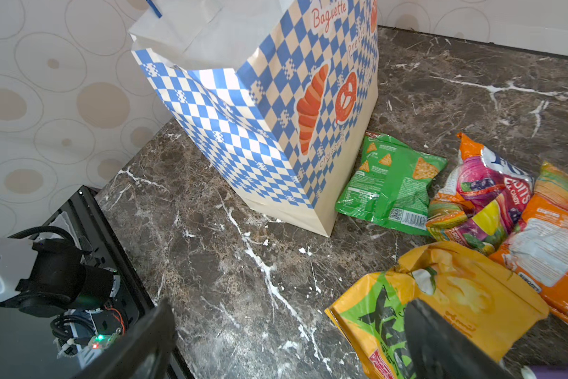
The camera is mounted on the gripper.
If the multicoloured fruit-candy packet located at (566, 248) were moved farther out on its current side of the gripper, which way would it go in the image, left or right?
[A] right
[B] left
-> A
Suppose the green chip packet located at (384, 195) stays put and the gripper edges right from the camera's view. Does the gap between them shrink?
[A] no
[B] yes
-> B
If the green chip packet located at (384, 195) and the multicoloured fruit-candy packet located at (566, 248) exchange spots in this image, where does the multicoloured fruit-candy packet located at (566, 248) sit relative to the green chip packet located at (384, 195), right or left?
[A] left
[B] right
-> A
